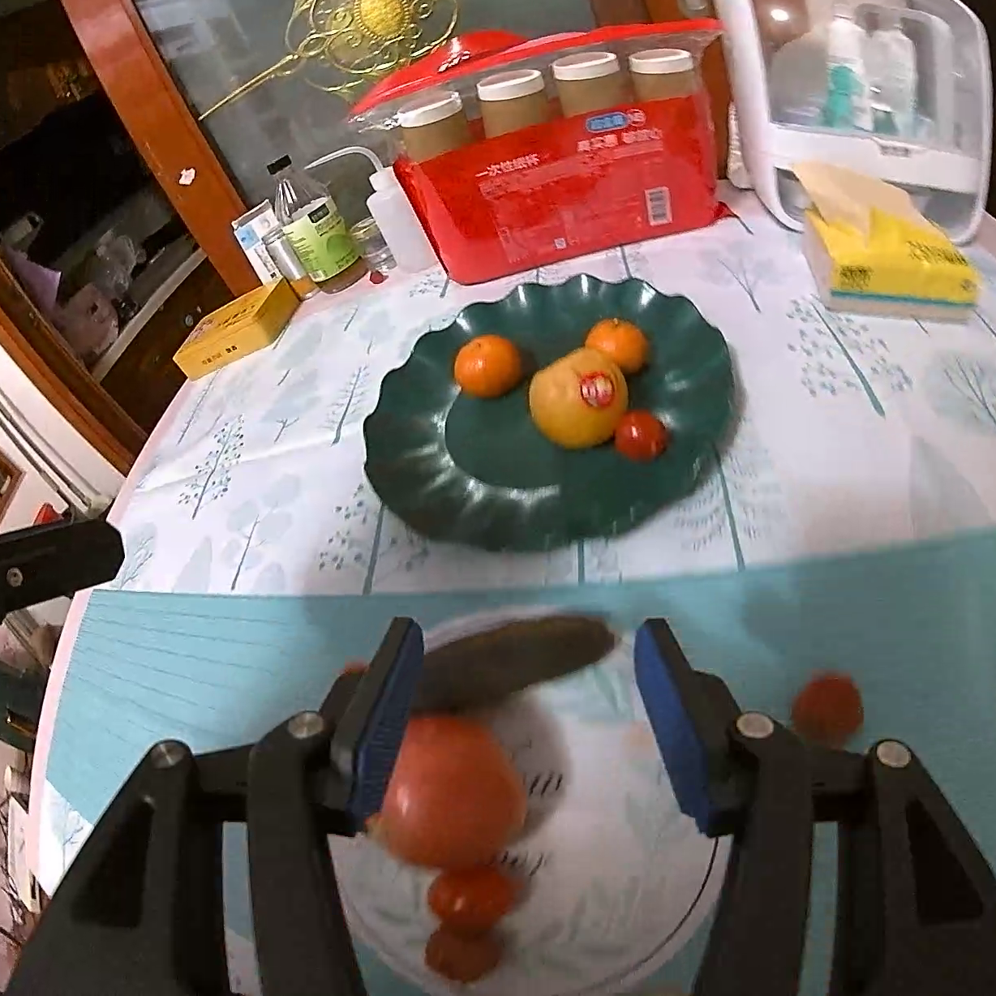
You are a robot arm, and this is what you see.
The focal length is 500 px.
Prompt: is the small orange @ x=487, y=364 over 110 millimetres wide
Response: No.

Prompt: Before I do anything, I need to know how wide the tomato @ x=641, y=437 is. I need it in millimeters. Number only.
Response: 29

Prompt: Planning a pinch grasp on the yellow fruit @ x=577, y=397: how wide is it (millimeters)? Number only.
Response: 56

